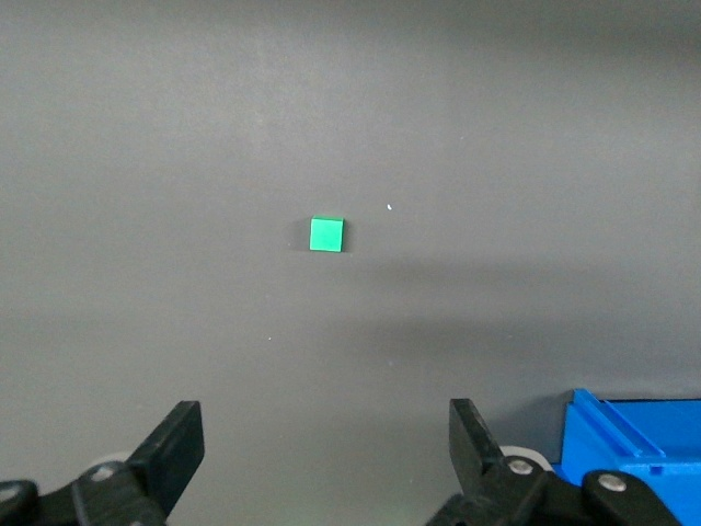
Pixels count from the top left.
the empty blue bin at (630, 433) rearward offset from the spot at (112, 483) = 374 mm
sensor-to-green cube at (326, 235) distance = 490 mm
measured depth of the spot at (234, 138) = 486 mm
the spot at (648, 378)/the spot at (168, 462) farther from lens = the spot at (648, 378)
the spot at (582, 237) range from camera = 514 mm
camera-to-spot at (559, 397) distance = 559 mm
